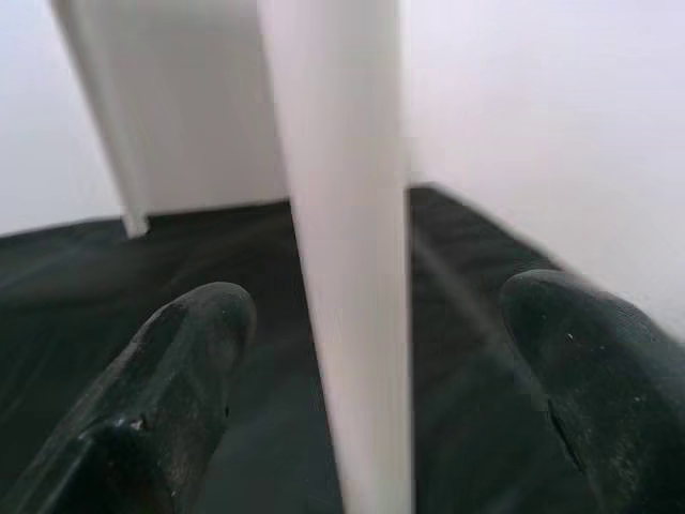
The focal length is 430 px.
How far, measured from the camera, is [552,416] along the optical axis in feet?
0.272

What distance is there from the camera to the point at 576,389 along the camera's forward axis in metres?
0.073

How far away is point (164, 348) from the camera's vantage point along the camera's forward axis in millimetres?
68

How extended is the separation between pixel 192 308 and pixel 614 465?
7.3cm

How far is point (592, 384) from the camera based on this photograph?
0.227ft

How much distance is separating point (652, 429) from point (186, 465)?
0.066m

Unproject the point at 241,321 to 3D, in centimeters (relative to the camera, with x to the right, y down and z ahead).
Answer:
(-2.1, 1.5, 9.1)

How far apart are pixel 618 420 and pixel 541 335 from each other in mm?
22

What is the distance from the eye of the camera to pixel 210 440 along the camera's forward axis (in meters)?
0.073

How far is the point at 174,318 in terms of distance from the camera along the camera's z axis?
76mm

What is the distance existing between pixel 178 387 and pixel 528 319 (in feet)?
0.222

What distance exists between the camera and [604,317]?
7.2 centimetres

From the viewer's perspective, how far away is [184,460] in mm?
65

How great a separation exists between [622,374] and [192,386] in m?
0.066

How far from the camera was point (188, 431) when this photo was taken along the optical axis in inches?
2.63

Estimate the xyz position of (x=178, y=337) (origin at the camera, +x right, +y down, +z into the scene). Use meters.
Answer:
(-0.027, 0.014, 0.070)

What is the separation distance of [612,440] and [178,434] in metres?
0.065

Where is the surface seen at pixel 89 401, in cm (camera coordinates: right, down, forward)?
(-3.5, 2.1, 6.0)
